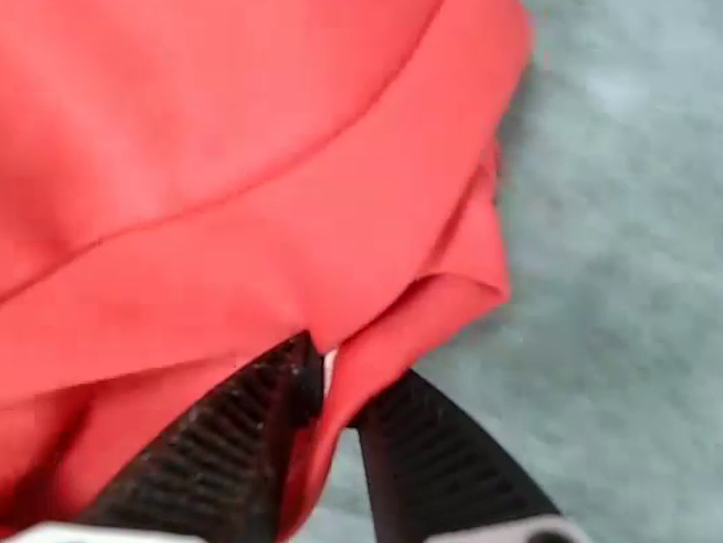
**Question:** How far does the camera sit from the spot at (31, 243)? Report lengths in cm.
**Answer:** Its depth is about 12.0 centimeters.

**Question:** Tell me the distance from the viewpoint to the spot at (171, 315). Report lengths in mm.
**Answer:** I'd estimate 122 millimeters.

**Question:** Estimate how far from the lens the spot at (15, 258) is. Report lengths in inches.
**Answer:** 4.7 inches or so.

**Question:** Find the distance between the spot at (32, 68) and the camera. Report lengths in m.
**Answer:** Approximately 0.108 meters.

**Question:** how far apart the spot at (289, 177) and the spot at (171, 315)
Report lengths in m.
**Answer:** ~0.037 meters

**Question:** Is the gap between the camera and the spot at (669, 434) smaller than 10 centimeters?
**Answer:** No.

